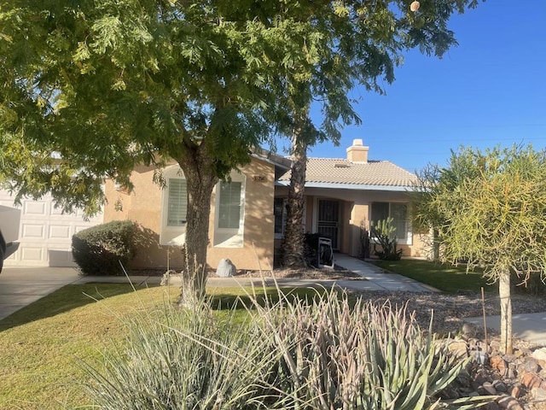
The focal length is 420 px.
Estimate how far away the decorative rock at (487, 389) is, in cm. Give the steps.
Edge pixels: (478, 386), (496, 390)
Physical span ≈ 18.5 cm
Apparent span = sqrt((496 - 478)^2 + (390 - 386)^2) = 18 px
Depth = focal length * physical span / apparent span = 420 * 18.5 / 18 = 431.7 cm
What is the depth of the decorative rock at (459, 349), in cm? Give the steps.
Edge pixels: (448, 348), (467, 348)
Physical span ≈ 23.7 cm
Apparent span = 467 - 448 = 19 px
Depth = focal length * physical span / apparent span = 420 * 23.7 / 19 = 523.9 cm
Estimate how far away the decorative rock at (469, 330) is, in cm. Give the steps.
Edge pixels: (468, 322), (468, 339)
Physical span ≈ 25.9 cm
Apparent span = 339 - 322 = 17 px
Depth = focal length * physical span / apparent span = 420 * 25.9 / 17 = 639.9 cm
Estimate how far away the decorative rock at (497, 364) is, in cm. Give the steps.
Edge pixels: (490, 357), (506, 370)
Physical span ≈ 24.9 cm
Apparent span = sqrt((506 - 490)^2 + (370 - 357)^2) = 21 px
Depth = focal length * physical span / apparent span = 420 * 24.9 / 21 = 498.0 cm
